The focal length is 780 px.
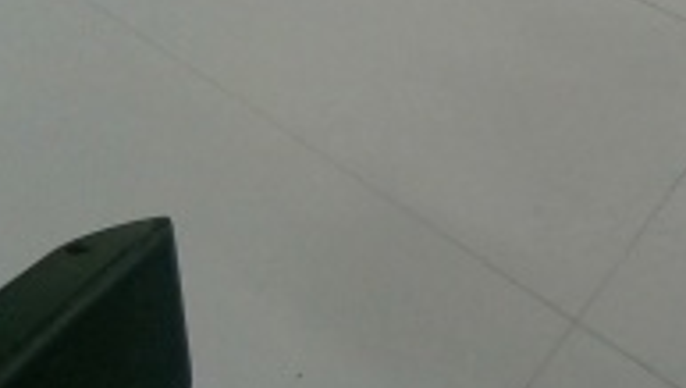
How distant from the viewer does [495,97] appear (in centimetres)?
21.3

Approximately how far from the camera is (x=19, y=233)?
23.6 cm

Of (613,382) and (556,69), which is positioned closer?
(613,382)

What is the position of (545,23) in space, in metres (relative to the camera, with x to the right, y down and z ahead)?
(0.059, -0.050, 0.221)

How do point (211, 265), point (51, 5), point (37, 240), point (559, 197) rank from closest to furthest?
point (559, 197) → point (211, 265) → point (37, 240) → point (51, 5)

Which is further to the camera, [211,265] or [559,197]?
[211,265]

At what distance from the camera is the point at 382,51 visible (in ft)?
0.762

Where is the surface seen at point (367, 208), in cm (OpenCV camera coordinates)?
(0.7, 0.4, 20.7)

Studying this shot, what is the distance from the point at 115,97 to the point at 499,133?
120mm

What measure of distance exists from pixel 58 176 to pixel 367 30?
99 mm

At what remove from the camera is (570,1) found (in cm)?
22.2

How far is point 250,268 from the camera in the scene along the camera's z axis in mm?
209

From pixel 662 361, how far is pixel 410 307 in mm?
61

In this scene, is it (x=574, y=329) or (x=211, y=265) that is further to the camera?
(x=211, y=265)

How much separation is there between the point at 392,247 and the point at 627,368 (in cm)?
6.6

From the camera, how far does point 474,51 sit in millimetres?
223

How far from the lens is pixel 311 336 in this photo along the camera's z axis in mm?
194

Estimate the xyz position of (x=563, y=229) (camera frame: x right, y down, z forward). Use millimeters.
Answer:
(55, 9, 188)

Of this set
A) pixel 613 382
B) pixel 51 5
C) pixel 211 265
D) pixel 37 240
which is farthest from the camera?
pixel 51 5

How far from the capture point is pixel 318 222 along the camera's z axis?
0.209m

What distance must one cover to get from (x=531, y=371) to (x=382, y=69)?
101 mm

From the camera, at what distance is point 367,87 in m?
0.227

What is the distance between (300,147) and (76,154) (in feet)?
0.226
